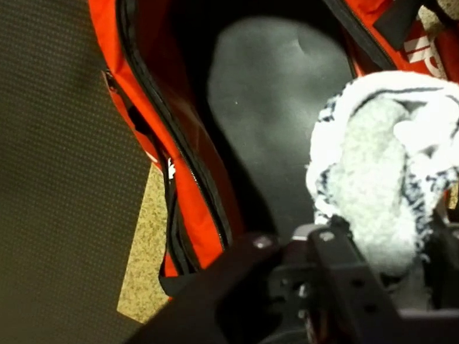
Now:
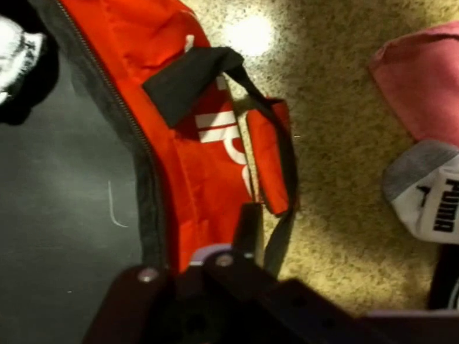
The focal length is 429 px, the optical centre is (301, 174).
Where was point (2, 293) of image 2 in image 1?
[277, 201]
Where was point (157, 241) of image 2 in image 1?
hidden
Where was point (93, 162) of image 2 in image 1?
[323, 99]
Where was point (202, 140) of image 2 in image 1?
[410, 61]
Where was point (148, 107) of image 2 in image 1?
[381, 38]
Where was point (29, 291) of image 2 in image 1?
[294, 197]
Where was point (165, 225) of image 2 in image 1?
hidden
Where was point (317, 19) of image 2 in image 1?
out of view
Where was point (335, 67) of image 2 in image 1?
out of view
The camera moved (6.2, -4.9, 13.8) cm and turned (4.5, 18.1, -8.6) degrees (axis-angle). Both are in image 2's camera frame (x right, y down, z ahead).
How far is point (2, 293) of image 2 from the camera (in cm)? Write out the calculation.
In image 1: (277, 201)
Lens distortion: small
With the camera's turn undone = (277, 201) rotated by (-4.5, -18.1, 8.6) degrees = (126, 223)
Shift in x = 126 - 2 = 124 px
Pixels from centre = 126 - 301 = -175 px
Depth = (focal length * move right - pixels from centre * move ahead) / shift = (429 * 6.2 - (-175) * 13.8) / 124 = (2659.8 - (-2415)) / 124 = 5074.8 / 124 = 40.9 cm
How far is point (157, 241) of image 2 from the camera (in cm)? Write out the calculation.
In image 1: hidden, so can't triangulate
Depth: about 28.6 cm
